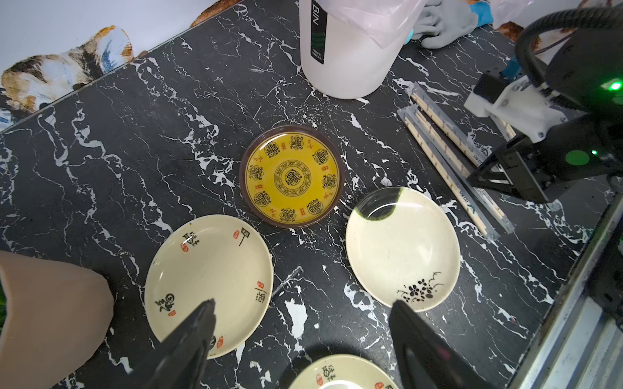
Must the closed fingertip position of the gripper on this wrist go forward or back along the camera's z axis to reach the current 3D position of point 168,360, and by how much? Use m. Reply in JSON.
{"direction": "back", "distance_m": 0.033}

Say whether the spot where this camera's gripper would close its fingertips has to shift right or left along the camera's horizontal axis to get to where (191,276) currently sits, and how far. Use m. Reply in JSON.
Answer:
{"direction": "left", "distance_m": 0.140}

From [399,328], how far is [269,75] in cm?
39.7

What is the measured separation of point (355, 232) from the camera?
28.9 cm

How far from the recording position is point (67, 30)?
0.338 m

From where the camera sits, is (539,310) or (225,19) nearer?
(539,310)

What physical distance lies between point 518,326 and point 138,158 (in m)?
0.557

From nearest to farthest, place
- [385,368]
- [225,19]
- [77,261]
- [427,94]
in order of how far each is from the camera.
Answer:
[385,368] < [77,261] < [427,94] < [225,19]

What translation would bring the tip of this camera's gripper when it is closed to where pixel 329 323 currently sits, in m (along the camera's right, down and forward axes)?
(0.029, 0.101, 0.169)

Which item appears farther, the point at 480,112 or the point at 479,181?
the point at 479,181

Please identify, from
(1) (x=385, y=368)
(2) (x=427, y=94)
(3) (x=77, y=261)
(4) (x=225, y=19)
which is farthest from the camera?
(4) (x=225, y=19)

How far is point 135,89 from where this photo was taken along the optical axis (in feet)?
1.192

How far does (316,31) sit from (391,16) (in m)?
0.120

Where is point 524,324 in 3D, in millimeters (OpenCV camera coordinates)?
(277, 158, 274)

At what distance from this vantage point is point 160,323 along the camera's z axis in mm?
246

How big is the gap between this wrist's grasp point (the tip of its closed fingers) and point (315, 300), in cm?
19.3

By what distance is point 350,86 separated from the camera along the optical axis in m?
0.342

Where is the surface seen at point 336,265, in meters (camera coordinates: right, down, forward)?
(0.042, 0.092, 0.286)

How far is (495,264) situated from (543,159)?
0.470 ft

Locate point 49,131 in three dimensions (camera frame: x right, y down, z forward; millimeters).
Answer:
(-390, -84, 332)

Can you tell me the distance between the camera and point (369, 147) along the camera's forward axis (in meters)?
0.346

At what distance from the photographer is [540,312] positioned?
11.00 inches

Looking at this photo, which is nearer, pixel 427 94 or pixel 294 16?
pixel 427 94

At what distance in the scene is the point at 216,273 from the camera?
0.889 ft

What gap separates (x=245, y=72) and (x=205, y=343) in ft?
1.313

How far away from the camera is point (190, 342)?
0.231 ft

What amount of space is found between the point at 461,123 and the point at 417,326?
39.8cm
